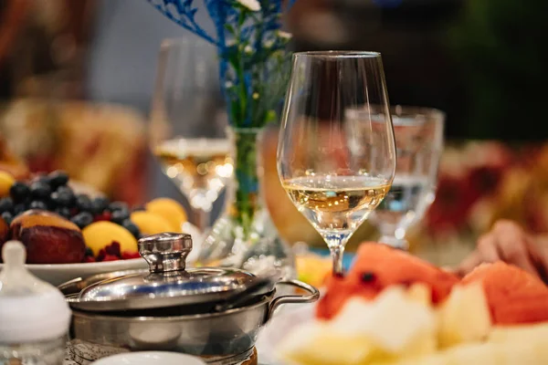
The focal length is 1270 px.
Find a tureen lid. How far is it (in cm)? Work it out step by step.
Location: (164, 280)
Opposite edges: (68, 298), (263, 280)
Size in the image = √((263 − 68)² + (298 − 280)²) = 196 px
True size ≈ 12.2 cm
Depth = focal length × true size ÷ size in the image = 1270 × 12.2 ÷ 196 = 79.1 cm
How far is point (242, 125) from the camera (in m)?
1.089
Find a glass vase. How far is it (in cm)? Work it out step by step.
Location: (247, 217)
Opposite edges: (242, 128), (253, 272)
Size in the image = √((253 − 242)² + (272 − 128)²) = 144 px
True size ≈ 12.6 cm
Depth = focal length × true size ÷ size in the image = 1270 × 12.6 ÷ 144 = 111.1 cm
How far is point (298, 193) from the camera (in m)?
0.913
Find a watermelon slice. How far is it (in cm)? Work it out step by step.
Location: (382, 276)
Opposite edges: (327, 286), (455, 276)
Size in the image = √((455 − 327)² + (286 − 276)²) = 128 px
True size ≈ 7.9 cm
Depth = focal length × true size ÷ size in the image = 1270 × 7.9 ÷ 128 = 78.4 cm
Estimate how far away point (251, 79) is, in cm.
107.3
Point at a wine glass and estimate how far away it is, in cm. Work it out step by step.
Location: (331, 150)
Opposite edges: (336, 51), (336, 274)
Size in the image = 274 − 51 = 223 px
True size ≈ 16.0 cm
Depth = focal length × true size ÷ size in the image = 1270 × 16.0 ÷ 223 = 91.1 cm
